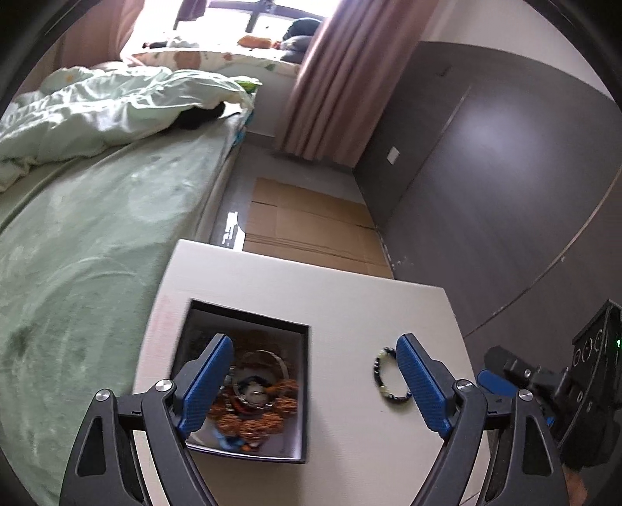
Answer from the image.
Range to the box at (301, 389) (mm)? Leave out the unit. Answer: 168
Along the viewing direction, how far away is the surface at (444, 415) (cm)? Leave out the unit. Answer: 6.2
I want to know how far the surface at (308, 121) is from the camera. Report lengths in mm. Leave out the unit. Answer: 1245
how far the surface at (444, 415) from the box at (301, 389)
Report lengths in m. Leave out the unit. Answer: 0.126
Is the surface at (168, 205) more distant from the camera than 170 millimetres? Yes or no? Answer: Yes
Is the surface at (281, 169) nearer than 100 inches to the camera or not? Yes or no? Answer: Yes
